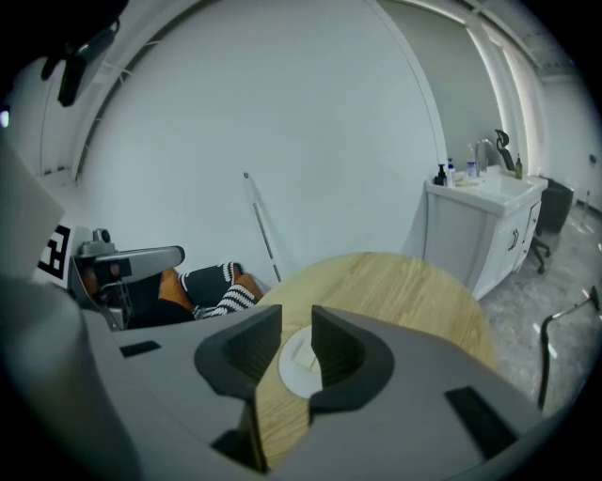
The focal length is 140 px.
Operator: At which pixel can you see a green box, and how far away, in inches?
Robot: I can't tell, because I don't see any green box.
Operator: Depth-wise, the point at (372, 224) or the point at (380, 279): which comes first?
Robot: The point at (380, 279)
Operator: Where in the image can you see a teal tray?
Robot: I don't see any teal tray in this image.
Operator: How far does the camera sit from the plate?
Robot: ~8.8 inches
